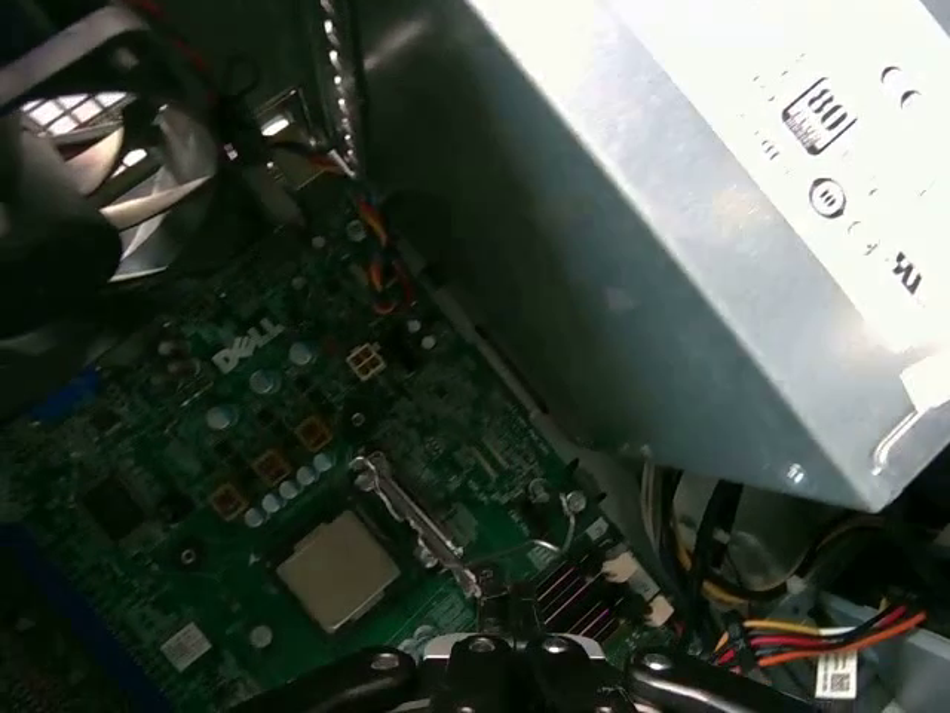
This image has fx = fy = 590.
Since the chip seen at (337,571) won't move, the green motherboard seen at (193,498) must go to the right in the image to meet it.
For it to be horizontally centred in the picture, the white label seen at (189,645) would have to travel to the right.
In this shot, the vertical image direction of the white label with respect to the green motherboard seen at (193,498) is down.
